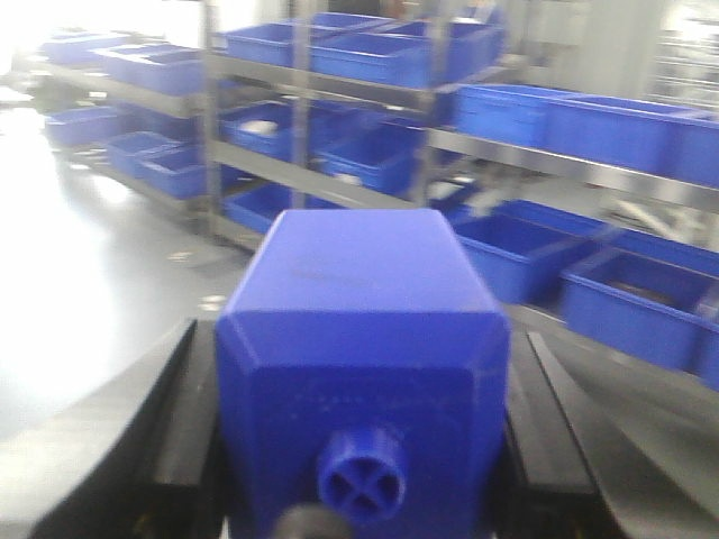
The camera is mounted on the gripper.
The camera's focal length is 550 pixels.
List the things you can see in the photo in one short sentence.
There is a blue object with a round, cross-marked end in front, and metal shelves holding blue bins behind it.
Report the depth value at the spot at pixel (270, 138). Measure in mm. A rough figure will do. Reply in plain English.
It's roughly 2523mm from the lens.
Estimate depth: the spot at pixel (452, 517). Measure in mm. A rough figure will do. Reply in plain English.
It's 84mm away.
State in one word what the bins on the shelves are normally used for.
Storage
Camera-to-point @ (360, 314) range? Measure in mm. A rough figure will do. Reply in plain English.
Approximately 80mm.
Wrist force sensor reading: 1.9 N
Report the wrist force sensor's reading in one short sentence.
The wrist force sensor reads 1.9 N.
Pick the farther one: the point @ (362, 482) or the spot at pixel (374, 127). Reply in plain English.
That's the spot at pixel (374, 127).
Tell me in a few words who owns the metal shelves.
Can't tell from the photo.
